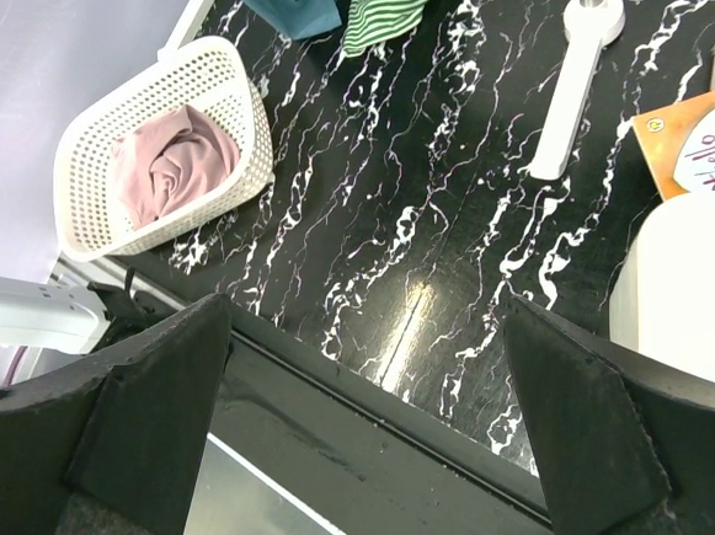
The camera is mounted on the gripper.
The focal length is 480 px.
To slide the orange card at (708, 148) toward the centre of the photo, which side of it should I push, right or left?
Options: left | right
right
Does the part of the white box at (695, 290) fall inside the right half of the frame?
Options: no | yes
yes
